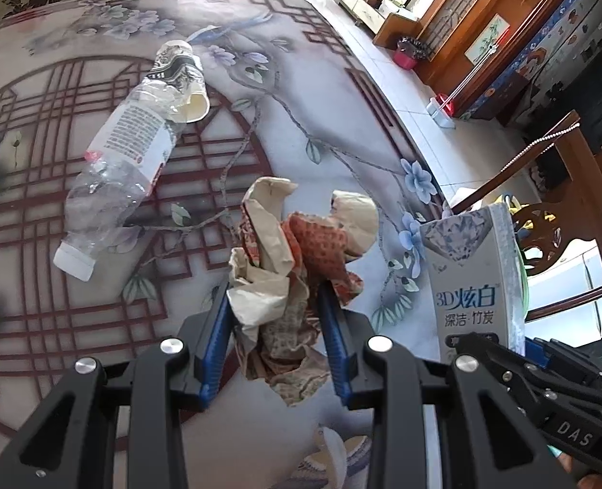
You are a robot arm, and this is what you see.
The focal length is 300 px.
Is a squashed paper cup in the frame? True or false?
true
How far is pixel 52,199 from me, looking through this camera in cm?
18.4cm
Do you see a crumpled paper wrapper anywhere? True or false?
true
